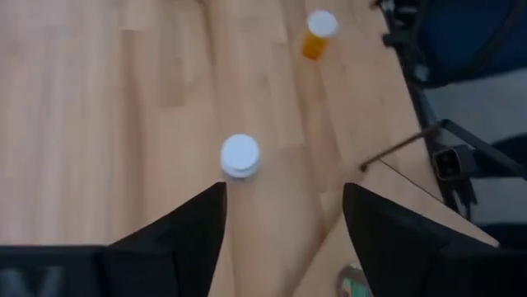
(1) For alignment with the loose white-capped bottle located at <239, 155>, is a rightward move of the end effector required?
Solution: No.
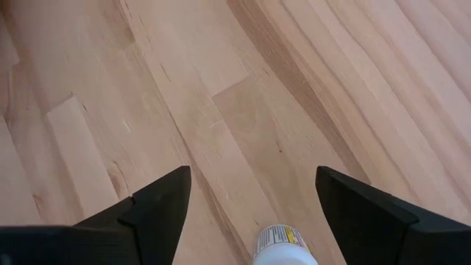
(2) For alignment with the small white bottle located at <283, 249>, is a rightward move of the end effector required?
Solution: Yes.
